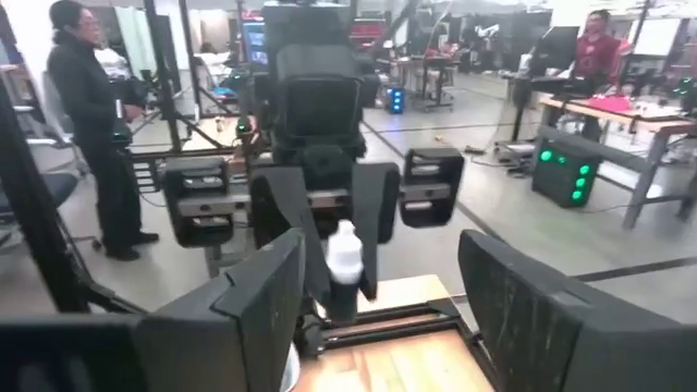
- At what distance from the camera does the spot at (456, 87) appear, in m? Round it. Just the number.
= 5.97
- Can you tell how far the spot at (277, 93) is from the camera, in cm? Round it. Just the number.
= 22
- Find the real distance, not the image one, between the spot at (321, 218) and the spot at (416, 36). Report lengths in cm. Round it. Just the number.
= 563
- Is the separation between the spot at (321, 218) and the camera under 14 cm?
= no
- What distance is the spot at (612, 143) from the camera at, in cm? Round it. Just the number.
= 310
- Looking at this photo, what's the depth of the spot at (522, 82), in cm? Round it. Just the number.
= 411
